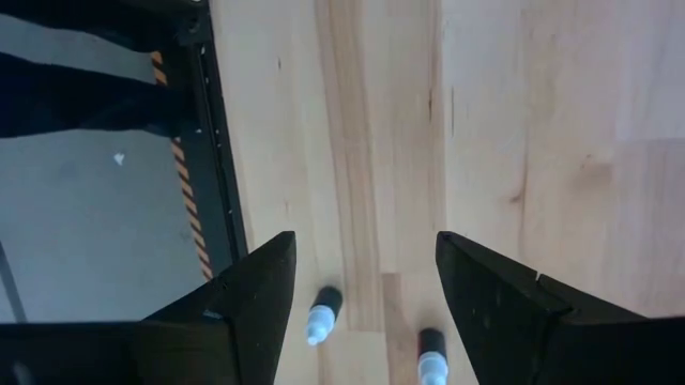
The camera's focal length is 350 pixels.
Operator: After going 20cm forward, am I still short of the black frame rail at x=209, y=128? (yes/no)
Robot: no
Operator: Which direction, left or right, aligns the end effector with the black frame rail at x=209, y=128?
Robot: left
